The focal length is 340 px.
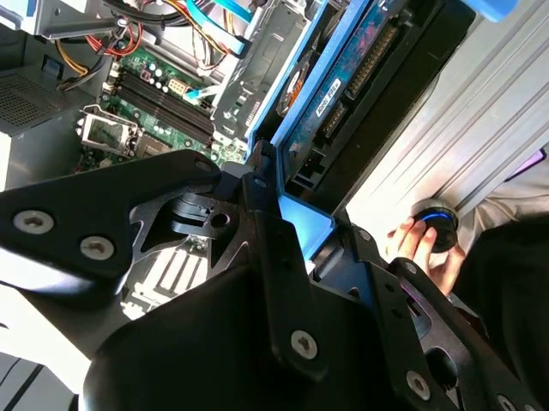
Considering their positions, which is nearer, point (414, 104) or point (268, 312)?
point (268, 312)

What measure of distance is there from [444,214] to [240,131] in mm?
316

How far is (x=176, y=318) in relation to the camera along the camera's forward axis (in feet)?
0.21

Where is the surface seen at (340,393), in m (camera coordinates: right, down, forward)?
(0.013, 0.037, 0.066)

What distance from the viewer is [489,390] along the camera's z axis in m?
0.08

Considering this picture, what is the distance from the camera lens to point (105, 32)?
0.37m

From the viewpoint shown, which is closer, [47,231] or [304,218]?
[47,231]

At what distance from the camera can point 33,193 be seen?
7.1 cm

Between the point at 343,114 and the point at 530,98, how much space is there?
16.24 inches

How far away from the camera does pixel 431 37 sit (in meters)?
0.11

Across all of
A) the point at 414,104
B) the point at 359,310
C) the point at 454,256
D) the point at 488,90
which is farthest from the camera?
the point at 454,256

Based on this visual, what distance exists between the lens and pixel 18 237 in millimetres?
61

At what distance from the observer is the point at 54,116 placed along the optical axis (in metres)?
0.38

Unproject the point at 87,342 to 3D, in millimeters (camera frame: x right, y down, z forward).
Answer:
(-33, 25, 61)

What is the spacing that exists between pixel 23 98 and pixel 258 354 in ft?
1.43

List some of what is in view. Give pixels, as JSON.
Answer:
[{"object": "disk", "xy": [343, 94]}]

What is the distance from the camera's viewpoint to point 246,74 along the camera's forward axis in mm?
415

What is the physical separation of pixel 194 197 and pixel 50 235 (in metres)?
0.05
